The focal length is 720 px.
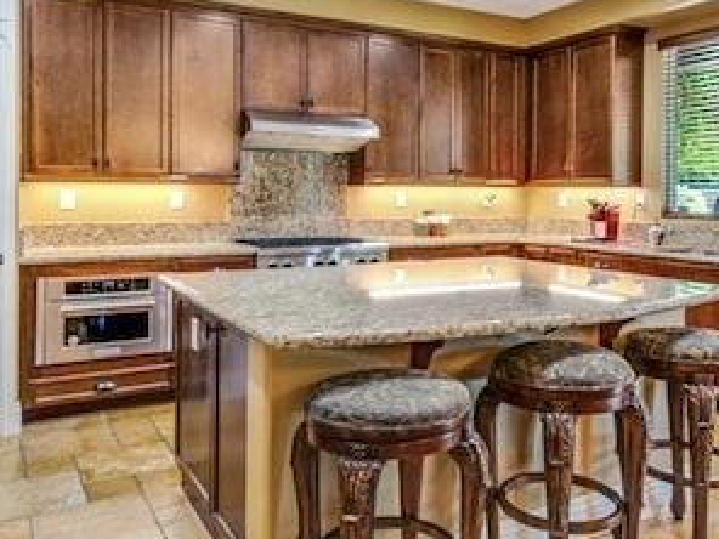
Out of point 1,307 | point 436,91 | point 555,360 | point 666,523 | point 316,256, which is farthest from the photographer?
point 436,91

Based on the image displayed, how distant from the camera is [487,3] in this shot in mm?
5460

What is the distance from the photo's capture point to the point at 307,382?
206 cm

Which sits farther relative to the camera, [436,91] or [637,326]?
[436,91]

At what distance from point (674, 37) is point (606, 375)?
3.88 meters

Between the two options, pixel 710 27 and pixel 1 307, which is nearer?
pixel 1 307

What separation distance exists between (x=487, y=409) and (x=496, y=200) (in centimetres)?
422

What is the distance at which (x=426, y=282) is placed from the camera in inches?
105

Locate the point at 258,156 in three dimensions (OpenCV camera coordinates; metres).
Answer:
(-0.70, -0.82, 5.16)

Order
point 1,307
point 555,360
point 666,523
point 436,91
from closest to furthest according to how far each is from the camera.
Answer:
point 555,360 < point 666,523 < point 1,307 < point 436,91

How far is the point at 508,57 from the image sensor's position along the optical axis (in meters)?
5.84

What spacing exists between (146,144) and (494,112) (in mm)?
2804

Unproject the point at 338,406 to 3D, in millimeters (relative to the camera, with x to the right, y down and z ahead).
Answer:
(-44, 327, 1783)

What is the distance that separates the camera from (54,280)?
4.00 m

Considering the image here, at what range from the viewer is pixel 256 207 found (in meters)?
5.17

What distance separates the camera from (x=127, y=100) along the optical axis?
4.42m

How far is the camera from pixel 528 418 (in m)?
2.50

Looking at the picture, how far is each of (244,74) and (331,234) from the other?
4.43 feet

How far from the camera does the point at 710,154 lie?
4.79 metres

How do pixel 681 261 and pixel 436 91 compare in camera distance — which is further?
pixel 436 91

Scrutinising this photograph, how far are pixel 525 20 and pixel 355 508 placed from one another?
17.1 ft

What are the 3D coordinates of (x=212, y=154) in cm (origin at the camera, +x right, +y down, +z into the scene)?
(-94, -76, 472)

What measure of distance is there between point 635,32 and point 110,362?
4216 mm
